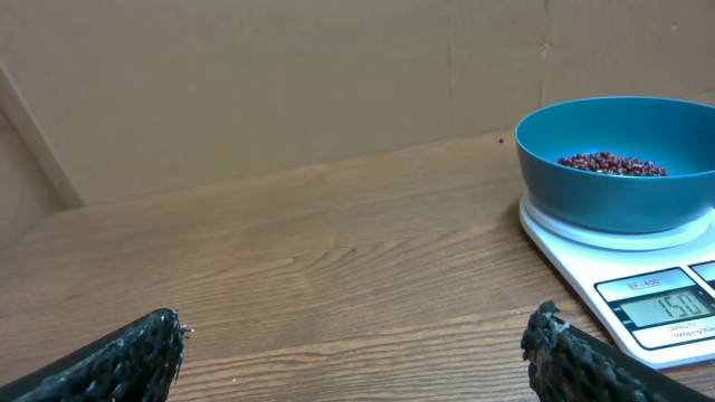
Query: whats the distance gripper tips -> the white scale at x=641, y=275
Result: Estimated at 0.278 metres.
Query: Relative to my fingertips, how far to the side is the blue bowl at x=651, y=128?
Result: It comes to 0.283 metres right.
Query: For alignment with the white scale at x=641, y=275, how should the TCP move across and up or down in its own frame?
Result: Shift 0.214 metres right and 0.096 metres down.
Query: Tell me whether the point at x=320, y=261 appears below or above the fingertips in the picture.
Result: In the picture, the point at x=320, y=261 is above the fingertips.
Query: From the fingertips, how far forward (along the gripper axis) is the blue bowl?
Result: Approx. 0.274 metres.
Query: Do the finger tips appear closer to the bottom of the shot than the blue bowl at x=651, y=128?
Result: Yes.
